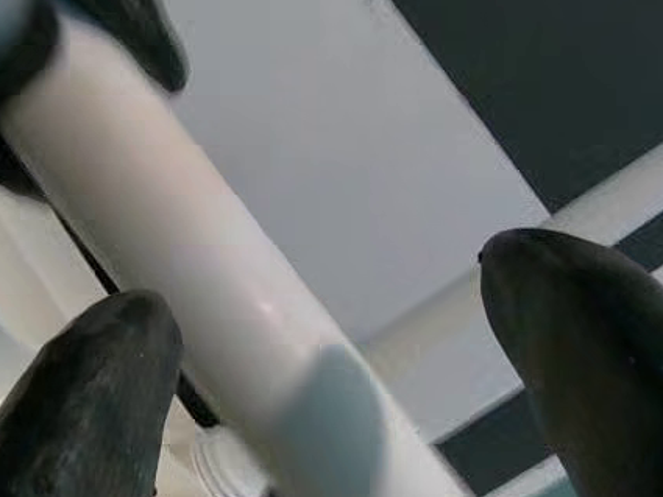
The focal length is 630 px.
Which is the closer of the two, the surface at 562,460 or the surface at 376,405?
the surface at 562,460
In three-dimensional space, how far apart are the surface at 66,193 and the surface at 376,405? Use m.
around 0.069 m
Guess how far the surface at 350,449 is from the lens. Use m.
around 0.110 m
So which is further, the surface at 609,394 or the surface at 113,226?
the surface at 113,226
I'd like the distance from the camera to the surface at 66,193. Use m.
around 0.113 m
